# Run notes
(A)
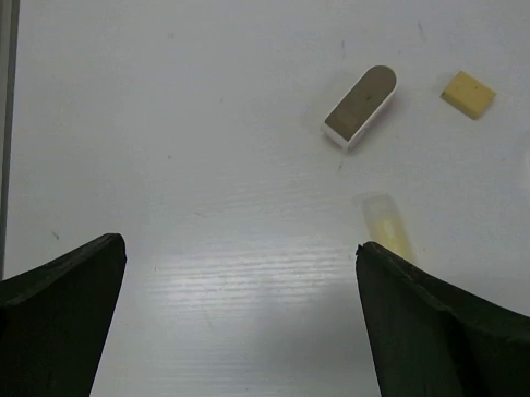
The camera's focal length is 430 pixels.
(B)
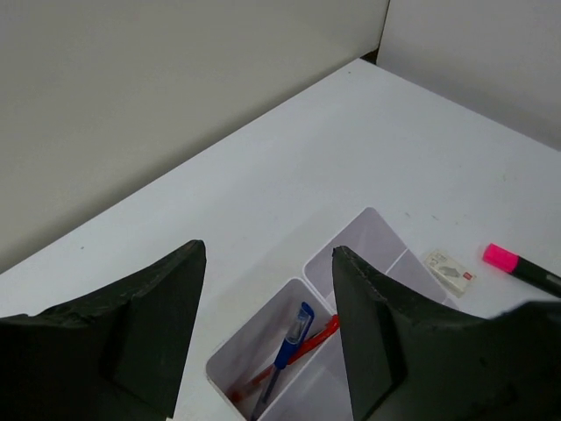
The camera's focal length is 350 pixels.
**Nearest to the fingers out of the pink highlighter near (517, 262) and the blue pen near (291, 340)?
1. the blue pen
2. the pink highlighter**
1.

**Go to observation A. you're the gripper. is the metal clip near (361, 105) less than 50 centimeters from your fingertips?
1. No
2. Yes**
2.

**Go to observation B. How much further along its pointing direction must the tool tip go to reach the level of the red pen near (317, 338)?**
1.0 centimeters

